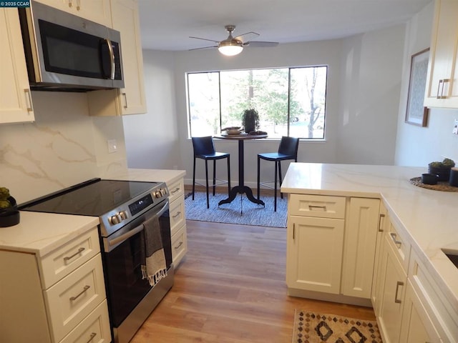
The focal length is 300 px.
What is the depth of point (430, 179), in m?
2.027
